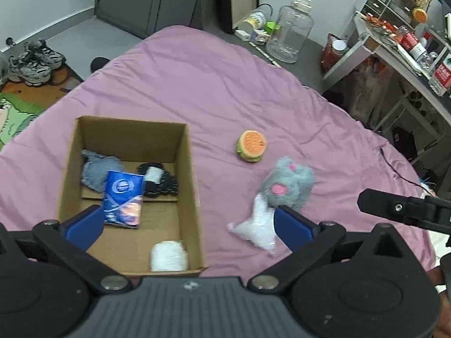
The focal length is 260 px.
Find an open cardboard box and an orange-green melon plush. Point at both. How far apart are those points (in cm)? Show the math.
Open cardboard box: at (191, 178), depth ≈ 30.4 cm
Orange-green melon plush: at (251, 146), depth ≈ 44.9 cm
Offset in the image plane ≈ 11.3 cm
Depth offset = 44.9 - 30.4 = 14.5 cm
Total distance = √(offset in the image plane² + depth offset²) = √(11.3² + 14.5²) = 18.4 cm
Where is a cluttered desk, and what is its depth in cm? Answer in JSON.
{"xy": [401, 53], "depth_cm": 49.6}
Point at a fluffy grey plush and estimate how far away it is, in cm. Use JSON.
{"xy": [288, 183], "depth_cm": 35.3}
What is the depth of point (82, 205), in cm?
33.6
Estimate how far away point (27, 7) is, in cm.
101.2
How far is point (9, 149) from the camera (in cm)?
35.7
